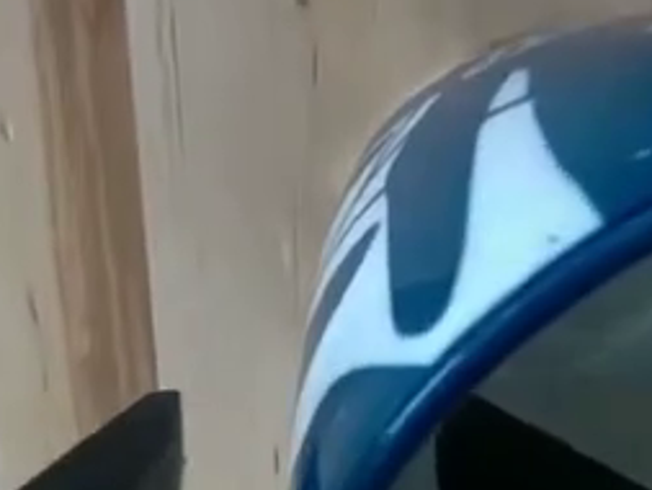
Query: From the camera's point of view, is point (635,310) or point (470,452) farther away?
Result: point (635,310)
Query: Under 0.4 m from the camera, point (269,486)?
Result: yep
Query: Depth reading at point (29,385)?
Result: 0.168 m
